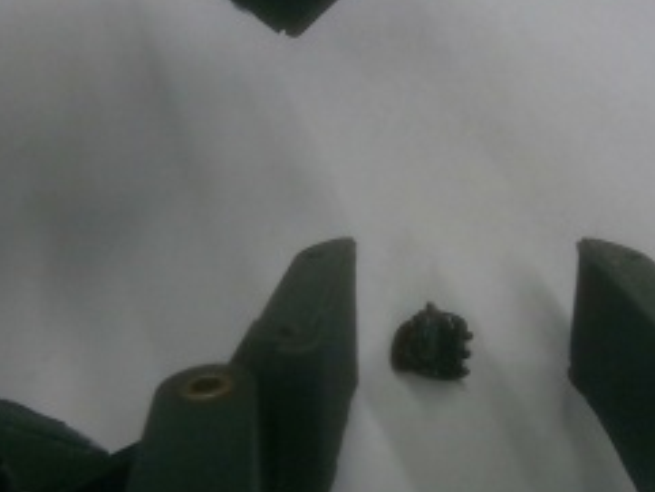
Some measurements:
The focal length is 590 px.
the depth at the small black gear (inches)? -> 4.7 inches
Determine the physical width of the small black gear. Report lengths in inches. -> 0.6 inches
